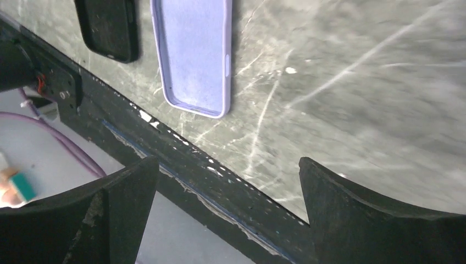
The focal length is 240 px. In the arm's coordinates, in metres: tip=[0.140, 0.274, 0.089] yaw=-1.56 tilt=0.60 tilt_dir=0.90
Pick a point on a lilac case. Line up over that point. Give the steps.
Lilac case: at (191, 22)
Going straight down, the gripper lands at: (275, 111)
Gap right in the image ≈ -0.083 m
Gap up in the image ≈ 0.071 m
Image right, in the arm's axes = (cos(yaw), sin(yaw)) = (cos(-1.56), sin(-1.56)) = (0.011, -1.000)
Image up, in the arm's axes = (-sin(yaw), cos(yaw)) = (1.000, 0.011)
Move = gap right × image right + gap up × image up = -0.083 × (0.011, -1.000) + 0.071 × (1.000, 0.011) = (0.070, 0.084) m
Goal = tip + move = (0.140, 0.274) + (0.070, 0.084) = (0.210, 0.358) m
Distance to move = √(0.070² + 0.084²) = 0.109 m
Lined up before moving (within 0.02 m)? 0.109 ≥ 0.02, so no
